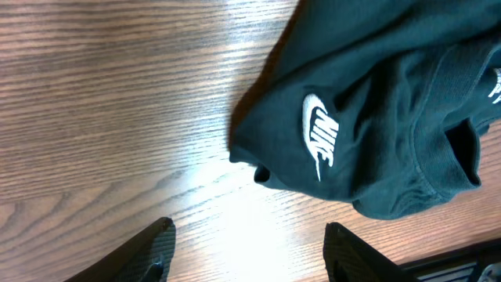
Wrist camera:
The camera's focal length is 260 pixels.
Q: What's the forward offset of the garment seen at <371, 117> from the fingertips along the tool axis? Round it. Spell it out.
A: ten centimetres
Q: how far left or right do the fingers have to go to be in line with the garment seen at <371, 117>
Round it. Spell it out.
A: right by eight centimetres
